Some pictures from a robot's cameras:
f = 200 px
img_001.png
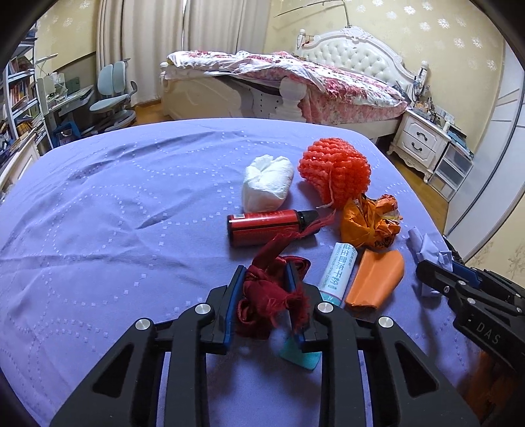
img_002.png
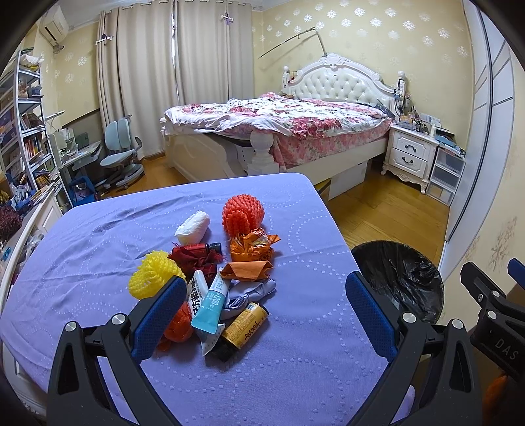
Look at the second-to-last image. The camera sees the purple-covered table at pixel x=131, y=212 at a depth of 0.160 m.
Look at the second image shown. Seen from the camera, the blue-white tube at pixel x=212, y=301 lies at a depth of 0.185 m.
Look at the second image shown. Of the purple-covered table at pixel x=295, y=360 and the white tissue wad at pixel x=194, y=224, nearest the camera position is the purple-covered table.
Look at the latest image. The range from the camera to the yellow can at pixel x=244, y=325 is 0.173 m.
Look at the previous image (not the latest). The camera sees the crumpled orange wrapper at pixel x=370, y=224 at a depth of 0.144 m.
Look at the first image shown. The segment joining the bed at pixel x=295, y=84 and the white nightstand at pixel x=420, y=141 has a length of 1.650 m.
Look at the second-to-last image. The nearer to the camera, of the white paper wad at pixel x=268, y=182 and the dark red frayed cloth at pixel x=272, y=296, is the dark red frayed cloth.
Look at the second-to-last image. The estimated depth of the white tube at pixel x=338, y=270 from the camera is 0.131 m.
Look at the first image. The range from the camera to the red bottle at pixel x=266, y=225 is 0.141 m.
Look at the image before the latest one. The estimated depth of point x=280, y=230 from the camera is 0.143 m.
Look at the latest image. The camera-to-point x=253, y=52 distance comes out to 2.573 m.
